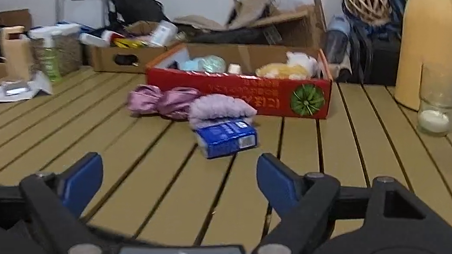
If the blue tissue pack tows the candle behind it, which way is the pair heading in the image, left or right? left
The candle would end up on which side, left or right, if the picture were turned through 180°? left
